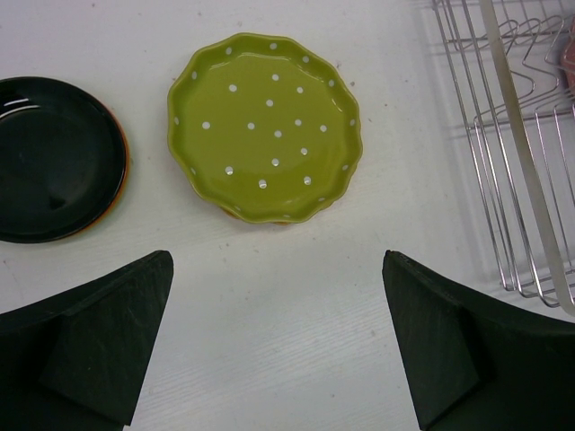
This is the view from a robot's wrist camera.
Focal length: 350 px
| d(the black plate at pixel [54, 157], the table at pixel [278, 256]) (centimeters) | 22.8 |
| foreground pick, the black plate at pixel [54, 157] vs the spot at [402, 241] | black plate at pixel [54, 157] |
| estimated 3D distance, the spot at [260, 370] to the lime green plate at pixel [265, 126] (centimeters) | 24.3 |
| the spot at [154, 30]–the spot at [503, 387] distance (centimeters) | 41.2 |
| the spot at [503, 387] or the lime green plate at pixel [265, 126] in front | spot at [503, 387] |
